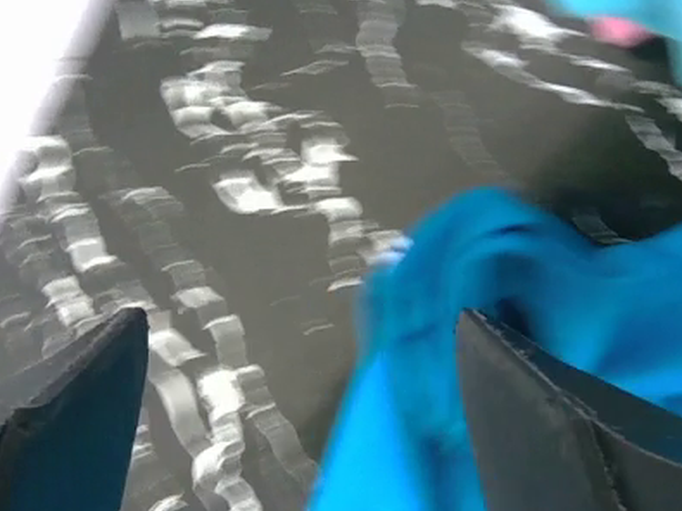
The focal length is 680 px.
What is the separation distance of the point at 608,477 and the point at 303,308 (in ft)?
0.647

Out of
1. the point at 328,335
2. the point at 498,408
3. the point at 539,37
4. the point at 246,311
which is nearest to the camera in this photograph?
the point at 498,408

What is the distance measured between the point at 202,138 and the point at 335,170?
7.3cm

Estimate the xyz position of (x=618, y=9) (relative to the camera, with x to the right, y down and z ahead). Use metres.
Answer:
(0.066, -0.058, 0.161)

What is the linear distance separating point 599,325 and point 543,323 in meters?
0.014

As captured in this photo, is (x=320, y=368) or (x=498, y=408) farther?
(x=320, y=368)

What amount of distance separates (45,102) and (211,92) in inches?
4.83

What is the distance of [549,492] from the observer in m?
0.096

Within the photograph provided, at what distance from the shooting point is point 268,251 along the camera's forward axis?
0.910 ft

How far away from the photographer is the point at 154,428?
1.073ft

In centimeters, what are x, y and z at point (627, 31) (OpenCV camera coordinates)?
(8.1, -6.3, 19.2)

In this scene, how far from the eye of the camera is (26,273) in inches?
15.12

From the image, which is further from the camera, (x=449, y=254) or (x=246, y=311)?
(x=246, y=311)

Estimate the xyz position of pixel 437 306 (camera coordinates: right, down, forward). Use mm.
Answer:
(28, 15, 203)

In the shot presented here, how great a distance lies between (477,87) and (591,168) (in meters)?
0.045

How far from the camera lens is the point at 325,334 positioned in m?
0.263

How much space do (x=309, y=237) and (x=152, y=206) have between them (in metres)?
0.094

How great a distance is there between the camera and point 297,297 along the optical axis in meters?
0.270

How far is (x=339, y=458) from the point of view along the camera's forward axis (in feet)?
0.751

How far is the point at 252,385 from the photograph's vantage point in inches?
11.32

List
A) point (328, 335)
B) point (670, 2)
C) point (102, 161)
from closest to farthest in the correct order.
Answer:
point (670, 2) < point (328, 335) < point (102, 161)

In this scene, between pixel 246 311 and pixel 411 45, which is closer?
pixel 411 45

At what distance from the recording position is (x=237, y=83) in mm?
280
